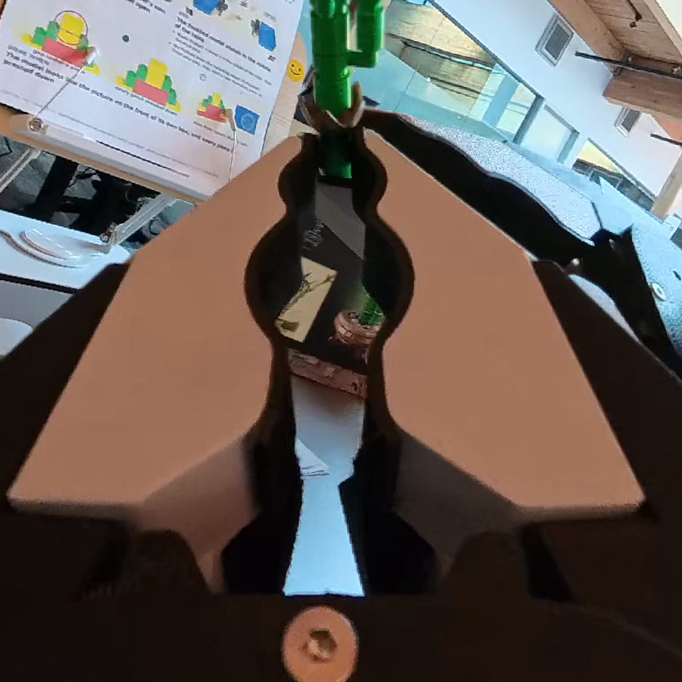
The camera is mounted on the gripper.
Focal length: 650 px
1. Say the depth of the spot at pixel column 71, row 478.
Approximately 7.1 cm.
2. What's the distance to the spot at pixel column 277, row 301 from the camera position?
Approximately 10.5 cm.
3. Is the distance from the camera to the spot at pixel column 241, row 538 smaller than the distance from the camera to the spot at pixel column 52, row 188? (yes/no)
Yes.
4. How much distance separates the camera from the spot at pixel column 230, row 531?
Approximately 8.2 cm.
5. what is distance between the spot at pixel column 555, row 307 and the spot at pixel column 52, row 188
Approximately 231.0 cm.
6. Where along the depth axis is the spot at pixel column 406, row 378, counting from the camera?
Approximately 8.0 cm.
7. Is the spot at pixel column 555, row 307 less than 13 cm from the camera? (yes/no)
Yes.
